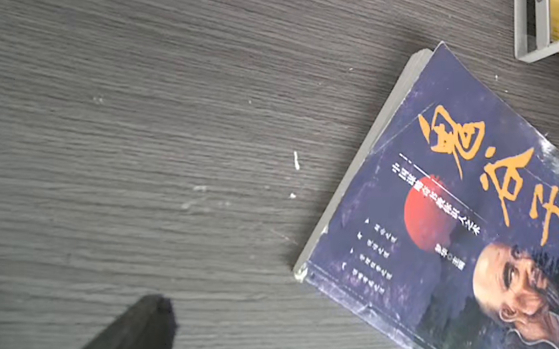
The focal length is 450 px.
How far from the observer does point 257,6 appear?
26.3cm

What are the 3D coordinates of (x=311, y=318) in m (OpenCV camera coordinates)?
(0.020, 0.069, 0.260)

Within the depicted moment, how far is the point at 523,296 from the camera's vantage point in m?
0.273

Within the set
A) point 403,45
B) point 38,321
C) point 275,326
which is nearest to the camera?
point 38,321

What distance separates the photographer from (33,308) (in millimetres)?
230

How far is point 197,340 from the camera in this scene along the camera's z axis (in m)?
0.244

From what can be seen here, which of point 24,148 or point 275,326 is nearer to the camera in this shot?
point 24,148

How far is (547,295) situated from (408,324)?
0.327 ft

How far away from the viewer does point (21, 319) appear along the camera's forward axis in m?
0.229

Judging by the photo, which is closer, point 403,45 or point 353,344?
point 353,344

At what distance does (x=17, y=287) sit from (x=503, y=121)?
0.261 meters

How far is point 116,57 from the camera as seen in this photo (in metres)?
0.244

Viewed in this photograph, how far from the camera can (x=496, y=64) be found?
0.992 feet

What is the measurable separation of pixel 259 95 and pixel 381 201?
0.089 metres

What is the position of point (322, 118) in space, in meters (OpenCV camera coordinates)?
(0.026, -0.032, 0.269)

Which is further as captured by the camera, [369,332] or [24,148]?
[369,332]

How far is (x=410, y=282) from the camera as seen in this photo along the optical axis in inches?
10.15

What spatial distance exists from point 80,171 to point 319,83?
0.126 meters

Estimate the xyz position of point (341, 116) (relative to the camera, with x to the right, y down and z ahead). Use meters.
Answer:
(0.039, -0.033, 0.272)

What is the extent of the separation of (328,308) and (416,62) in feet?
0.485

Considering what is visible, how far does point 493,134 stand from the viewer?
0.879 feet

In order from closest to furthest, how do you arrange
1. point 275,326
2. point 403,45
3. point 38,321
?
point 38,321 < point 275,326 < point 403,45

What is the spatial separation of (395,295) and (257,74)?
0.454 feet
